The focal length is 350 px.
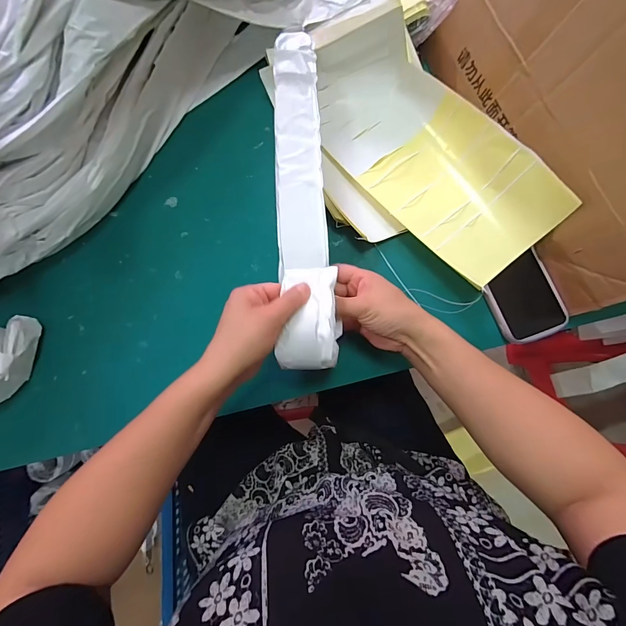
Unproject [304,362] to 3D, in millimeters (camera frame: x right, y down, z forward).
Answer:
(-8, 46, 329)

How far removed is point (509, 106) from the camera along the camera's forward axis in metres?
0.413

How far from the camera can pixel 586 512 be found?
0.274 meters

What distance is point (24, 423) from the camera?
391 millimetres

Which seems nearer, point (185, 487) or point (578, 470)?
point (578, 470)

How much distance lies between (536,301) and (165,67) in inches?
24.06

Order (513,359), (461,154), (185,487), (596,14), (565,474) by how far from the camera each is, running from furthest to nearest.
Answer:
(513,359)
(185,487)
(461,154)
(596,14)
(565,474)

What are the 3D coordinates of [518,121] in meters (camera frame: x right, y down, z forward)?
(0.242, -0.227, 0.406)

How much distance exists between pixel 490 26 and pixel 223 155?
36.2 cm

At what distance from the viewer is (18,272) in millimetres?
399

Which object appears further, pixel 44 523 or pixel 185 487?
pixel 185 487

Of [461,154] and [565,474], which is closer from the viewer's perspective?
[565,474]

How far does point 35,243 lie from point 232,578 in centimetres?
38.8

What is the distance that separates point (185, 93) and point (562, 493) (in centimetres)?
61.3

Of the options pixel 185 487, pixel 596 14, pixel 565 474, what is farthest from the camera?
pixel 185 487

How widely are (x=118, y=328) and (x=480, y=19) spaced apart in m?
0.574

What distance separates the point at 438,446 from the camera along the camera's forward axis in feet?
1.744

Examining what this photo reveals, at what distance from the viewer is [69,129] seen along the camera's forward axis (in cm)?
35.4

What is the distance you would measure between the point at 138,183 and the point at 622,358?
98.6 cm

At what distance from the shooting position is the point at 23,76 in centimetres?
33.2

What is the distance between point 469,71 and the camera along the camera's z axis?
0.448 metres

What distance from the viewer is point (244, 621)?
0.209 metres

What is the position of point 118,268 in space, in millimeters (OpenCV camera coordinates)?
(-239, -56, 417)
